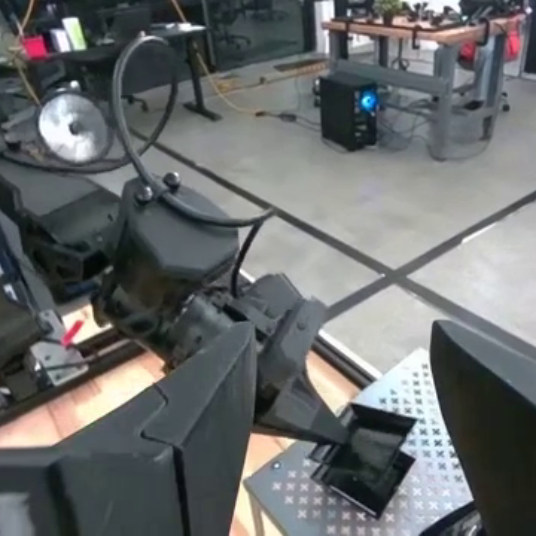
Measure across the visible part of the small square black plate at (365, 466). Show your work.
Actual size ~ 7.6 cm
Edge pixels: (340, 494), (390, 413)
Apparent size = sqrt((390 - 340)**2 + (494 - 413)**2) = 95 px
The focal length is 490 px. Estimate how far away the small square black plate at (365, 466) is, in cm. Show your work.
Distance from the camera = focal length * actual size / apparent size = 490 * 7.6 / 95 = 39.2 cm
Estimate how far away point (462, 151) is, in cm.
356.5
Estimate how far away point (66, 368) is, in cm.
70.3
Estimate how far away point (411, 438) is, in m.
0.43
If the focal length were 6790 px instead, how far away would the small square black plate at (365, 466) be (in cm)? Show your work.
Distance from the camera = focal length * actual size / apparent size = 6790 * 7.6 / 95 = 543.2 cm
